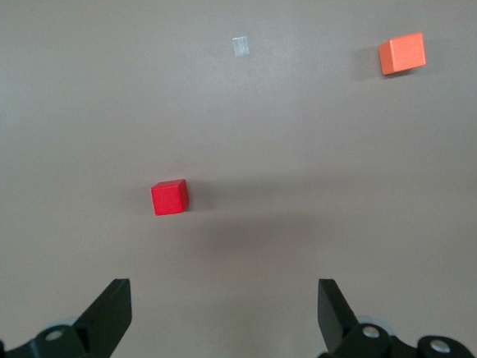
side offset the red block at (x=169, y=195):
left 0.114 meters
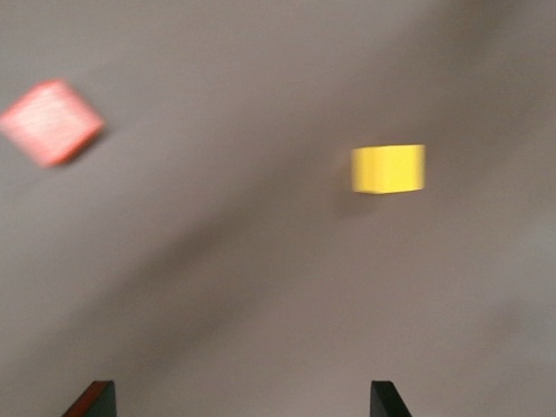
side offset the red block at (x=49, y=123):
left 0.167 meters
